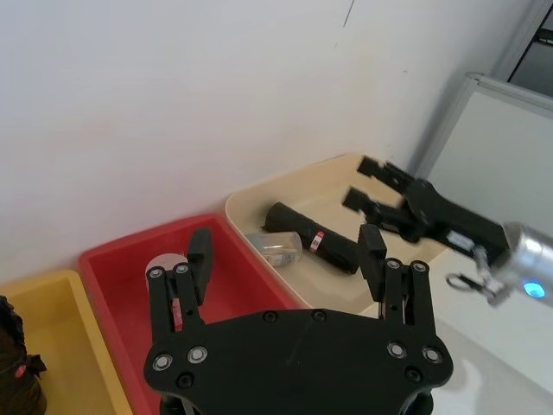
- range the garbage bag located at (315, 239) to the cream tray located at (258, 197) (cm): 11
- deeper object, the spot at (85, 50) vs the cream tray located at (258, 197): cream tray located at (258, 197)
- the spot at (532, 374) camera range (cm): 45
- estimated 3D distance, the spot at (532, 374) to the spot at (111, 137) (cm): 60
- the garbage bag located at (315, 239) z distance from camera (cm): 53
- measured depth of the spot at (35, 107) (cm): 27
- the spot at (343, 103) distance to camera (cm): 56
